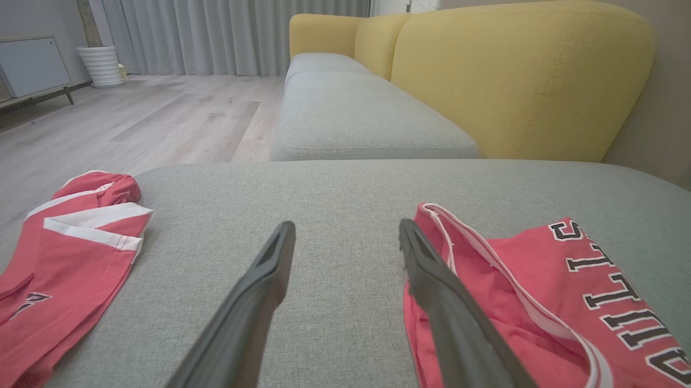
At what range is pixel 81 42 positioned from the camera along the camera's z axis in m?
2.381

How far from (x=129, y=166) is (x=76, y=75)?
2.251 m

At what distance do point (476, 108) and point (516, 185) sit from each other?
1.565 ft

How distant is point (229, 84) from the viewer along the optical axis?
112.02 inches

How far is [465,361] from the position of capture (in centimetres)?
5.7

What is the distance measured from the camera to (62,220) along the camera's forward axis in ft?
0.785

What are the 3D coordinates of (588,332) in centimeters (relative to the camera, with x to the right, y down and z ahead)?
(17.9, 9.4, 18.6)

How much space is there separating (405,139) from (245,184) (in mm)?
432

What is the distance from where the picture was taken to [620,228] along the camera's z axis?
0.327 metres

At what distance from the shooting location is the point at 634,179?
487 mm

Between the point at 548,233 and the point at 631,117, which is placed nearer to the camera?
the point at 548,233

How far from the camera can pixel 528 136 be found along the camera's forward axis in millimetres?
643

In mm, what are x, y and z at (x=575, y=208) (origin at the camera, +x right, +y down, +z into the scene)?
(321, 4, 359)

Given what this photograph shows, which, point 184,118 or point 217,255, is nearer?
point 217,255

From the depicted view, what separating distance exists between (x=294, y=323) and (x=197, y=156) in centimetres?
135.9

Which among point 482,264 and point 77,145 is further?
point 77,145

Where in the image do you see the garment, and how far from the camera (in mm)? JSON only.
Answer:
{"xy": [546, 302], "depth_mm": 198}

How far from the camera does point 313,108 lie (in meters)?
0.805
